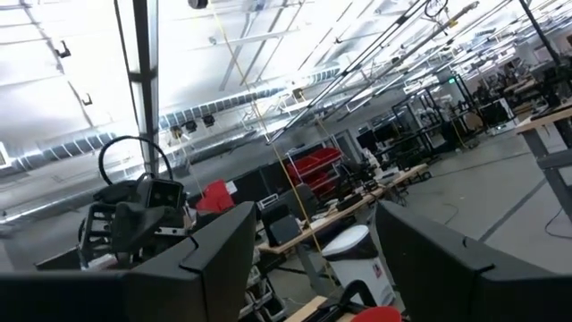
Operator: Estimate the camera's range to the spot at <340, 238>. Tell me briefly.
Robot: I'd estimate 2.38 m.
Operator: depth from camera for the spot at <555, 201>
Tell me briefly.
Robot: Depth: 2.58 m.
Operator: Range to the spot at <341, 35>? Tell me briefly.
Robot: Roughly 4.52 m from the viewpoint.
Operator: Please give distance of the spot at <542, 220> from the spot at <341, 35>. Tell me briefly.
Robot: Somewhere around 3.51 m.
Operator: the depth at the spot at <156, 73>? Tell me briefly.
Robot: It's roughly 2.11 m from the lens.
Operator: What's the range from the camera to the spot at <284, 298>? Tell me briefly.
Robot: Looks like 3.37 m.
Operator: The spot at <542, 220> and the spot at <266, 13>: which of them is farther from the lens? Tell me briefly.
Robot: I'd go with the spot at <266, 13>.
